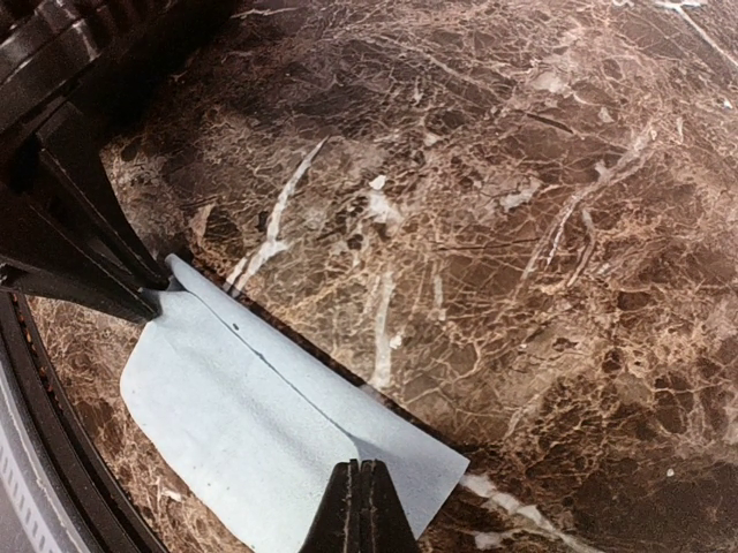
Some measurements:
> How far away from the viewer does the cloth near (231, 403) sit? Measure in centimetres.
13.3
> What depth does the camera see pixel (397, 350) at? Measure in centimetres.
12.1
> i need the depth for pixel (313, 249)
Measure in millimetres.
138
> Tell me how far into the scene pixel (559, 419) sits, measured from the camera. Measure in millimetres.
100
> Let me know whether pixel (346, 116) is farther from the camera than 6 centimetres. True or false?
True.
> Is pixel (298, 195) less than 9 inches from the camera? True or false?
True.
